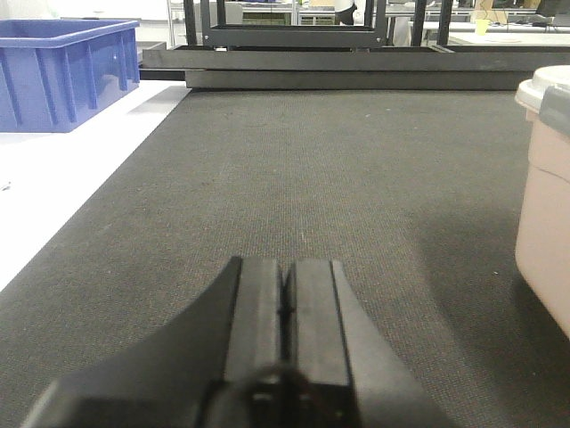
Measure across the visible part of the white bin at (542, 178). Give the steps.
Real span ≈ 15.8 cm
Endpoints: (542, 69), (542, 302)
Span in pixels = 302 − 69 = 233 px
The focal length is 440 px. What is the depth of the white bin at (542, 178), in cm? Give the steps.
Depth = focal length × real span ÷ span in pixels = 440 × 15.8 ÷ 233 = 29.8 cm
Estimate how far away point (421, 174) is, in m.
0.542
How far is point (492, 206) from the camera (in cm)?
45.9
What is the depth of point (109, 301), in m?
0.323
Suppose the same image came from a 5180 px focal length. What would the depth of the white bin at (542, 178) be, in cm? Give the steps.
Depth = focal length × real span ÷ span in pixels = 5180 × 15.8 ÷ 233 = 351.3 cm
